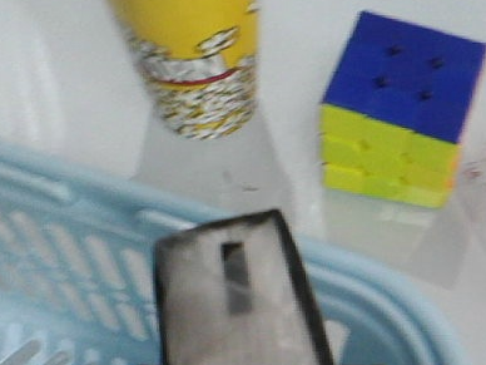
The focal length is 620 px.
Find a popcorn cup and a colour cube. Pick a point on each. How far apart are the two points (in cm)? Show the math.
Popcorn cup: at (186, 16), depth ≈ 35.8 cm
Colour cube: at (400, 92), depth ≈ 38.9 cm
Offset across the image ≈ 13.6 cm
Depth offset = 38.9 − 35.8 = 3.1 cm
Total distance = √(offset across the image² + depth offset²) = √(13.6² + 3.1²) = 13.9 cm
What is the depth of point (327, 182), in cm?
45.8
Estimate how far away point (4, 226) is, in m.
0.307
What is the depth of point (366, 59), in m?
0.401
